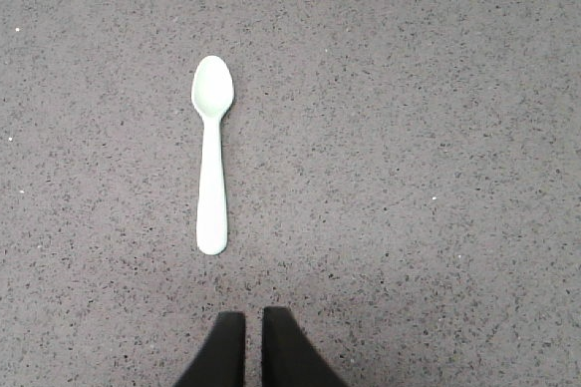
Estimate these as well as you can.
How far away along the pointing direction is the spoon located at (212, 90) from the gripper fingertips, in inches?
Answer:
approximately 11.4 in
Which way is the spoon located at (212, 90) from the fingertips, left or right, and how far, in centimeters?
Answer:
left 2.5 cm
